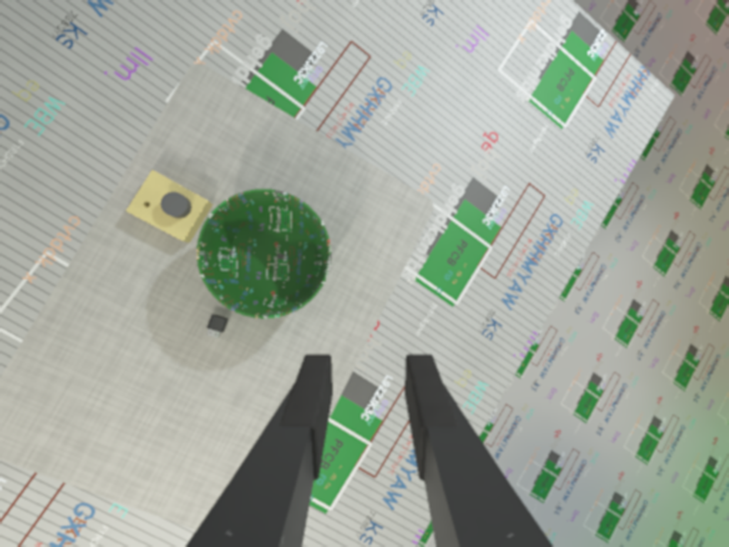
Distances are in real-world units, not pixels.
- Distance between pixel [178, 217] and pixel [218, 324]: 5.4 in
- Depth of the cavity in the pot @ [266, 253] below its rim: 2.8 in
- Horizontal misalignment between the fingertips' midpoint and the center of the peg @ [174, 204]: 8.2 in
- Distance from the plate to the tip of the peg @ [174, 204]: 0.6 in
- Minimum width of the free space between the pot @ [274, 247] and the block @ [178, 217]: 1.4 in
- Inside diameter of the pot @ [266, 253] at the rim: 5.3 in
